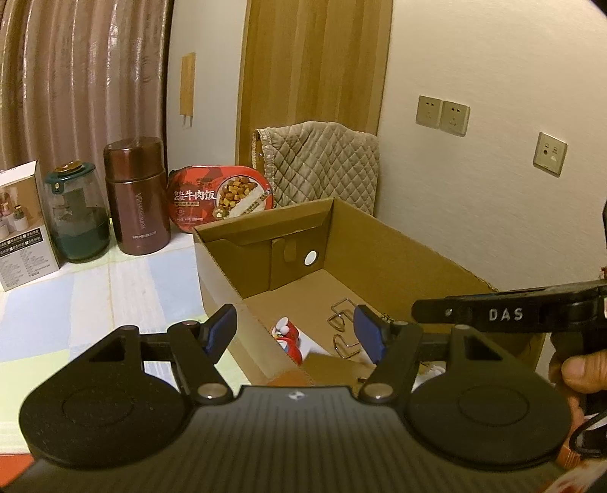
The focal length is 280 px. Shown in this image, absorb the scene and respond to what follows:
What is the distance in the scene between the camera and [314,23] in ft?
1.82

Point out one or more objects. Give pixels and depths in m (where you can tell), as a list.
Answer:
- white carton [23,228]
- open cardboard box [398,247]: 0.335 m
- green glass jar [76,220]
- red food bowl [220,197]: 0.521 m
- brown thermos [137,197]: 0.415 m

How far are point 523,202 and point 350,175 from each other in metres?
0.50

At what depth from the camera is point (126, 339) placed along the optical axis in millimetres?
79

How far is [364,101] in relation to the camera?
0.78 meters

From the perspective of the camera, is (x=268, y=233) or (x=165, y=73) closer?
(x=268, y=233)

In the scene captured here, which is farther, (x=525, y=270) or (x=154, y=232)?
(x=525, y=270)

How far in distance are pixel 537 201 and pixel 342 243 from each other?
0.56 meters

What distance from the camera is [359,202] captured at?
838 millimetres

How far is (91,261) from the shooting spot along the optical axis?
1.352ft

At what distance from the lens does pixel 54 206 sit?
34.0 cm

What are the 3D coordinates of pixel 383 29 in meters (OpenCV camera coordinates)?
(0.277, -0.668, 0.679)

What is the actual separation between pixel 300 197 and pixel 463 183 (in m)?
0.47

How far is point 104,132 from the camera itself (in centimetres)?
99.3

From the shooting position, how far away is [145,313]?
342mm

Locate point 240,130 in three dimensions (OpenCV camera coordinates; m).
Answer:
(-0.125, -0.249, 0.597)

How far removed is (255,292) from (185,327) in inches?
11.97

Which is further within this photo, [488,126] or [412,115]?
[412,115]
